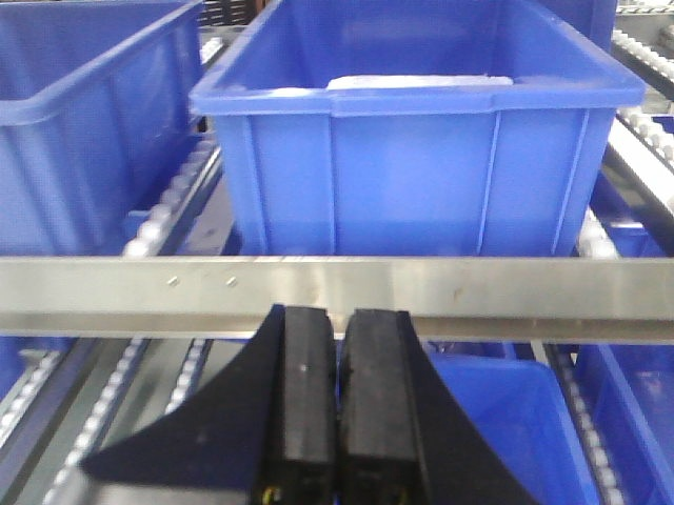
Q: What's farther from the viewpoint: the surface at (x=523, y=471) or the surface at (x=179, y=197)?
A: the surface at (x=523, y=471)
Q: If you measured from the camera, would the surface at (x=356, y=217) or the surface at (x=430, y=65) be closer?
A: the surface at (x=356, y=217)
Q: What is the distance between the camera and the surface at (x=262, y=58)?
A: ~61.0 centimeters
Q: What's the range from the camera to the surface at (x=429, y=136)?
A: ~43.0 centimeters
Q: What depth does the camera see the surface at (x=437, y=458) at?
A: ~7.4 centimeters
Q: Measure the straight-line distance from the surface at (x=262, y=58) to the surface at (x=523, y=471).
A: ~79.6 centimeters
